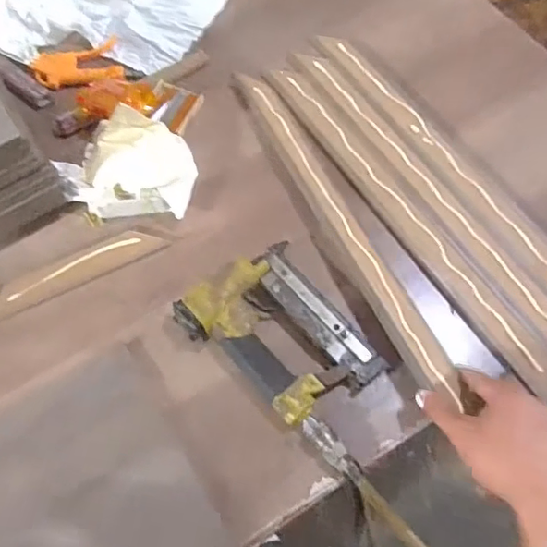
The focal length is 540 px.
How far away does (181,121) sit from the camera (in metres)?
0.695

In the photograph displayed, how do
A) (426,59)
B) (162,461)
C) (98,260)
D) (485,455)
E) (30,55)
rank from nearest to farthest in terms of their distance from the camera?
(485,455) → (162,461) → (98,260) → (30,55) → (426,59)

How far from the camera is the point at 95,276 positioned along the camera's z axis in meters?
0.632

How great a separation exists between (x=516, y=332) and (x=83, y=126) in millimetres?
578

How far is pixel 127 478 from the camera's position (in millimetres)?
538

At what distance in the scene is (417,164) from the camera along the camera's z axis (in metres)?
0.683

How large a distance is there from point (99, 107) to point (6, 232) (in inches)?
7.54

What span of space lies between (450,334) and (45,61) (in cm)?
64.0

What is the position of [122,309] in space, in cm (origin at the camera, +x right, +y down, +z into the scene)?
(-17.8, 4.2, 62.3)

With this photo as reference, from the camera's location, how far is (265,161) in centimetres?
69.1

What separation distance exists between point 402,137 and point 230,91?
233 millimetres

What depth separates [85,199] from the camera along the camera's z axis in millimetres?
639

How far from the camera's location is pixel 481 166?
0.686 m

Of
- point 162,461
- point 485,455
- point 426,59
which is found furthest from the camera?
point 426,59

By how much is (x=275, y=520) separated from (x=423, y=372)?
7.98 inches

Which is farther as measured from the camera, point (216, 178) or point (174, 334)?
point (216, 178)

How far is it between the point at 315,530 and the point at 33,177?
1116 mm

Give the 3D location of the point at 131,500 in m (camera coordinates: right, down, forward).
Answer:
(-0.139, 0.220, 0.530)

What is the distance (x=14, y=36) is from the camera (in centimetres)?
75.5

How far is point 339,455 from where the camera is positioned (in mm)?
541

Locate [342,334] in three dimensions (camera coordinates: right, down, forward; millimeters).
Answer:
(70, 63, 578)

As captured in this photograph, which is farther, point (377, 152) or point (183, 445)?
point (377, 152)

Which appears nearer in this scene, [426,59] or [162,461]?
[162,461]
